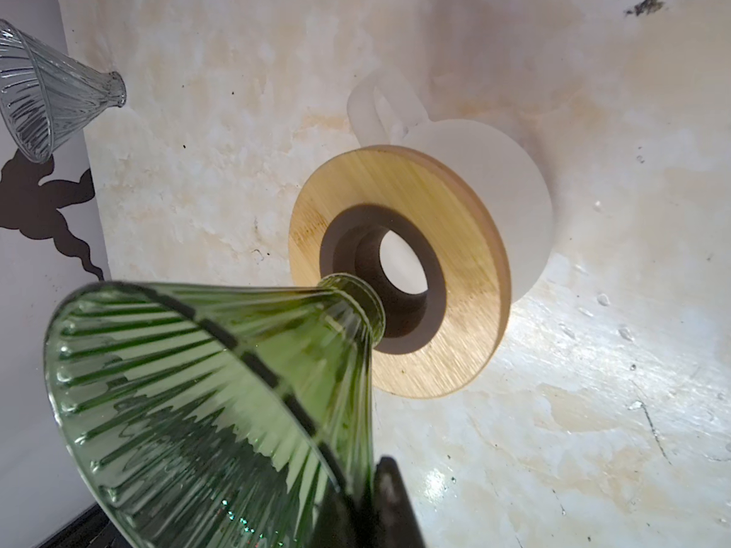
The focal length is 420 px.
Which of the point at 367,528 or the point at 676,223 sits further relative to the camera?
the point at 676,223

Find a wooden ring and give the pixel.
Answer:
(459, 249)

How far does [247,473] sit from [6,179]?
0.555m

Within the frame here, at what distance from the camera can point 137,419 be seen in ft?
0.415

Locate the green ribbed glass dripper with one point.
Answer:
(197,406)

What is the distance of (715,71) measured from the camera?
0.164 meters

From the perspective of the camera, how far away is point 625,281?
0.690 feet

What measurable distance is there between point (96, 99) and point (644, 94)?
433 mm

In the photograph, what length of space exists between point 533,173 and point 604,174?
0.032m

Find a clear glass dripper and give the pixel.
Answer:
[46,85]

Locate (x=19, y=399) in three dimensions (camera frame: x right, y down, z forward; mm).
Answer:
(-471, 158, 589)

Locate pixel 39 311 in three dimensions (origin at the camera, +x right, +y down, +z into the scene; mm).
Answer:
(-438, 45, 573)

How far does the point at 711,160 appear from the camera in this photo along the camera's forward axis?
17.5cm

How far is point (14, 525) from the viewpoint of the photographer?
639 millimetres

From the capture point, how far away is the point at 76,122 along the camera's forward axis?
369 mm

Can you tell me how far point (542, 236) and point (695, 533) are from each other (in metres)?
0.168

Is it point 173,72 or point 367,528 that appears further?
point 173,72

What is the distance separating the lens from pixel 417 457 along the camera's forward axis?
338mm

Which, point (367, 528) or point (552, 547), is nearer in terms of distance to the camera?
point (367, 528)

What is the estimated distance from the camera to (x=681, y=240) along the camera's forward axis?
19.1 cm
